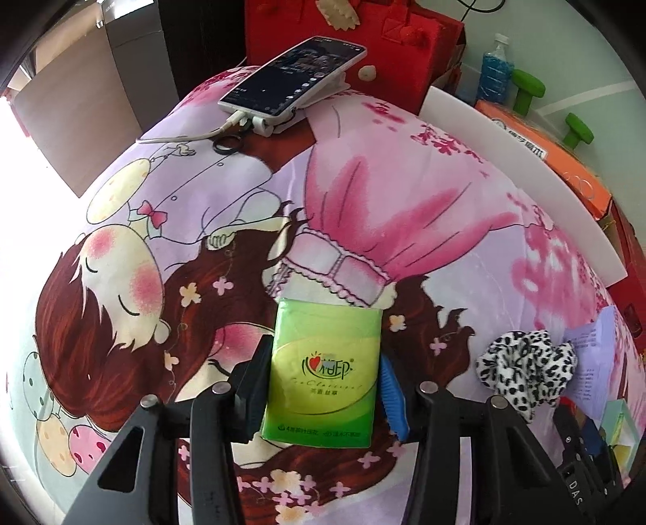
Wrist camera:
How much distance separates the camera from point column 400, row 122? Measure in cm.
21.1 cm.
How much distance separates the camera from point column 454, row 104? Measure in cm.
20.4 cm.
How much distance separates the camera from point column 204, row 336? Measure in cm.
12.1 cm.
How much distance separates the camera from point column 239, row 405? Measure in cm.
6.6 cm.
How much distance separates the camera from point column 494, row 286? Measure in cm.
14.9 cm.
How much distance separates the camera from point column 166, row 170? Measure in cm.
14.3 cm.
